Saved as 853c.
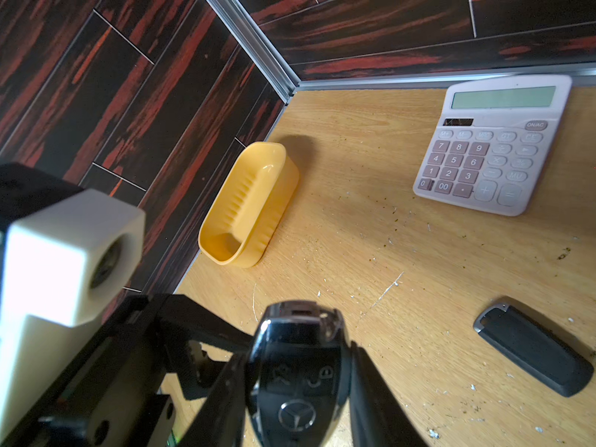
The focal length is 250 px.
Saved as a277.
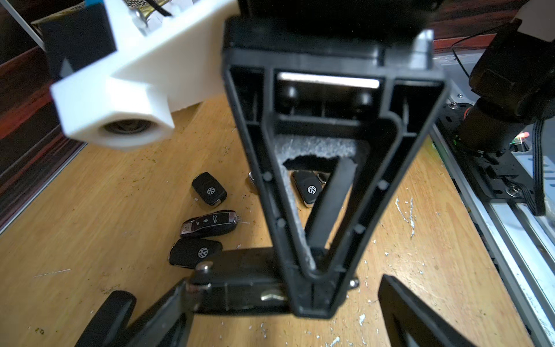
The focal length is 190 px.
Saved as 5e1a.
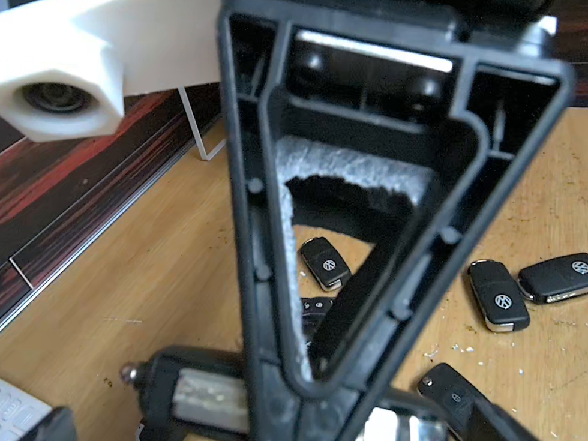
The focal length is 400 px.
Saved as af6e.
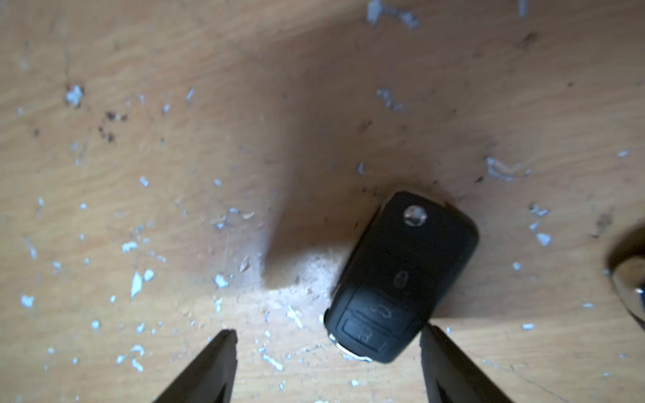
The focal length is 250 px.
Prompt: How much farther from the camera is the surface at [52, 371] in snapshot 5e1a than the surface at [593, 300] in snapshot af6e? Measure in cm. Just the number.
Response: 30.2

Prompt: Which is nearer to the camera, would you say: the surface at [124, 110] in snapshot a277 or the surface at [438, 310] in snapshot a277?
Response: surface at [124, 110] in snapshot a277

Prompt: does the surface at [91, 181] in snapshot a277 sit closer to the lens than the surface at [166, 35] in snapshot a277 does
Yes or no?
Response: no

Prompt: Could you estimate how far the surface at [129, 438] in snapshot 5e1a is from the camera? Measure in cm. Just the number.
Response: 33.6

